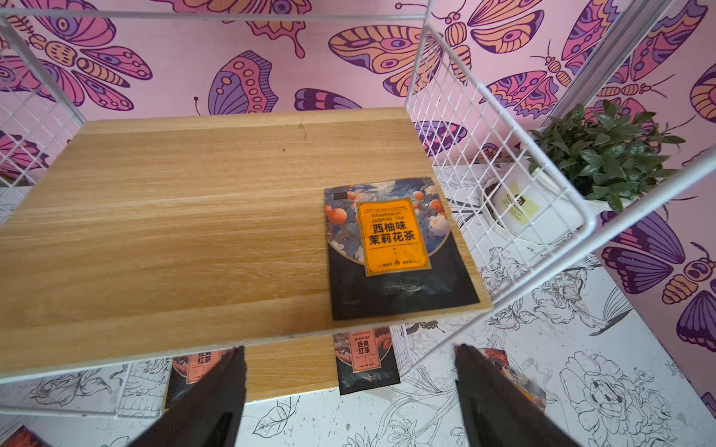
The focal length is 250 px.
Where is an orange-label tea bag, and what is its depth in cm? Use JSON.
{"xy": [396, 239], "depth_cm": 15.7}
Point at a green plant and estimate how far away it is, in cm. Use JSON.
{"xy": [605, 155], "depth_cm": 32.3}
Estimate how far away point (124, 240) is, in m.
0.154
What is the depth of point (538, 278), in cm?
11.5
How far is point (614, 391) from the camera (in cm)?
34.8
